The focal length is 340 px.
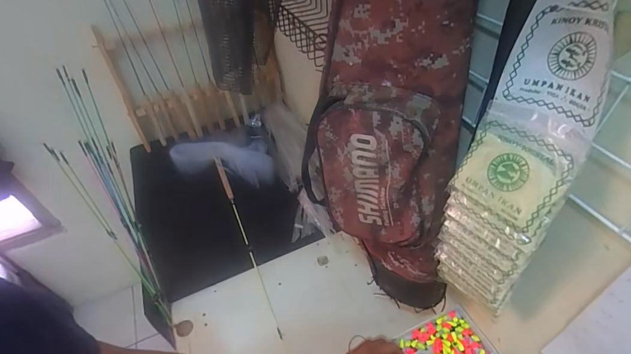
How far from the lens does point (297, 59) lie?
1062 mm

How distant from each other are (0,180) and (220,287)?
0.694m

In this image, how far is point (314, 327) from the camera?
685 mm

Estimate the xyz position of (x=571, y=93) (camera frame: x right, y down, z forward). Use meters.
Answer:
(0.218, -0.071, 0.285)

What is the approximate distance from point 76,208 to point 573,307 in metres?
1.359

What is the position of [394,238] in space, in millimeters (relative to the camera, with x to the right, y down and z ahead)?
(109, 85, 462)

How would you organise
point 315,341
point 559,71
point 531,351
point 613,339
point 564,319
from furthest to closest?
point 315,341 > point 531,351 > point 564,319 > point 613,339 > point 559,71

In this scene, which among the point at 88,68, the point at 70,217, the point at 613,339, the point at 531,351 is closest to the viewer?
the point at 613,339

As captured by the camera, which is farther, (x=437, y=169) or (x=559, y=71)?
(x=437, y=169)

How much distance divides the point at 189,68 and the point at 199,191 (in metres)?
0.411

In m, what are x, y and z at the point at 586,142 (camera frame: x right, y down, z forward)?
(0.226, -0.029, 0.279)

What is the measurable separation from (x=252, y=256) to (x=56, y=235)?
2.898 ft

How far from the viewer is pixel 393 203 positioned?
0.430 metres

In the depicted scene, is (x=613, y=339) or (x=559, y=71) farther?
(x=613, y=339)

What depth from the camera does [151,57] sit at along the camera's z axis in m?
0.954

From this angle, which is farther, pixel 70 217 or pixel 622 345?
pixel 70 217

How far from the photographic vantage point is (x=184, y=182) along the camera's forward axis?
1157mm

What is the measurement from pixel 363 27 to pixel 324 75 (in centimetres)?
9.2

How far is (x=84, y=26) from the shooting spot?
851 mm

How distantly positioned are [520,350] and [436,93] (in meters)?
0.416

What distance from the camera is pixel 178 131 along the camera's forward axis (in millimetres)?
1106

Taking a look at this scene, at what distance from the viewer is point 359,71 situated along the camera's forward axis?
1.229 feet

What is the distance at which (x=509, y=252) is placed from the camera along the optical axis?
349 millimetres
